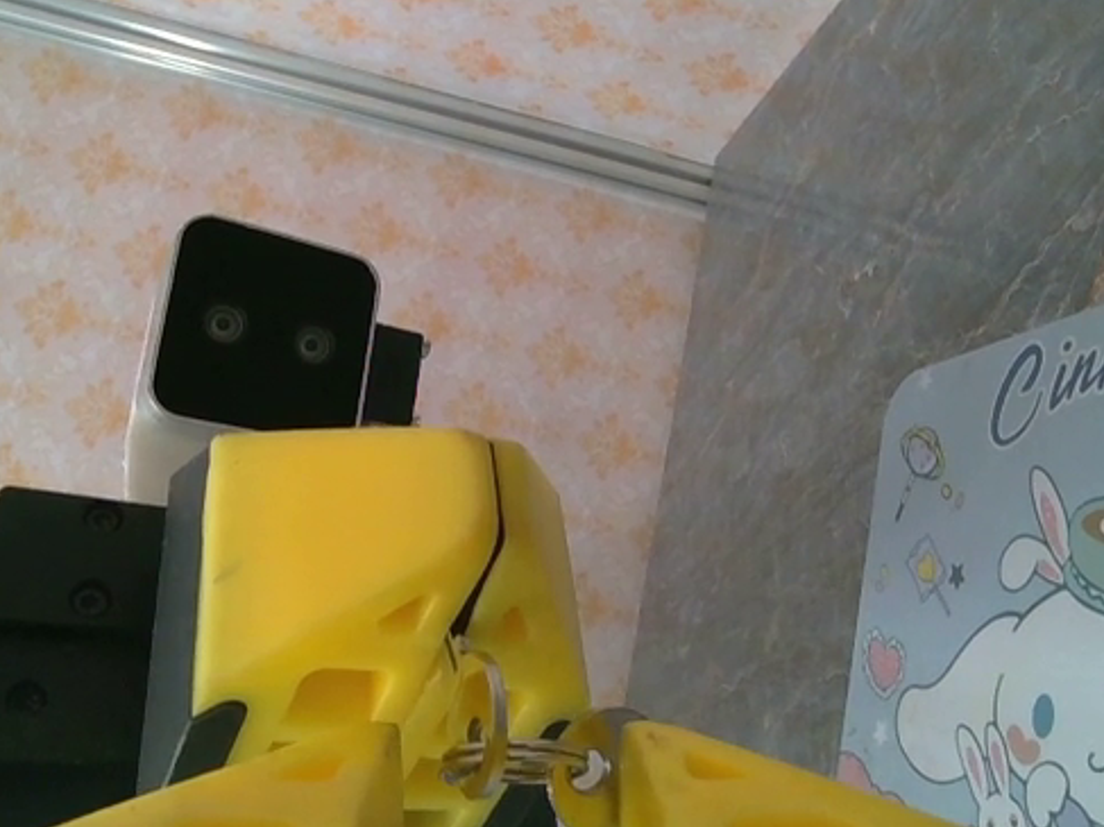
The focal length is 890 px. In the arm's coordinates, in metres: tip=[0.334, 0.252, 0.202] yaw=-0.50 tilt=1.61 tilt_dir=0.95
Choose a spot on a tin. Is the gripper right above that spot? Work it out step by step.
Tin: at (590, 794)
Going straight down, the gripper lands at: (513, 763)
Gap right in the picture ~ -0.007 m, after correcting for the viewing angle (in raw pixels, the point is right of the landing spot)
Gap up in the picture ~ 0.006 m, after correcting for the viewing angle (in raw pixels, the point is below the landing spot)
Picture right, in the arm's axes = (cos(yaw), sin(yaw)) = (cos(-0.50), sin(-0.50)) = (0.878, -0.479)
Picture up, in the arm's axes = (-sin(yaw), cos(yaw)) = (0.479, 0.878)
Move = gap right * picture right + gap up * picture up = -0.007 * (0.878, -0.479) + 0.006 * (0.479, 0.878) = (-0.003, 0.009) m
Goal = tip + move = (0.334, 0.252) + (-0.003, 0.009) = (0.331, 0.261) m
Length of the move = sqrt((-0.003)**2 + 0.009**2) = 0.009 m
Lined up (within 0.02 m)? 0.009 < 0.02, so yes
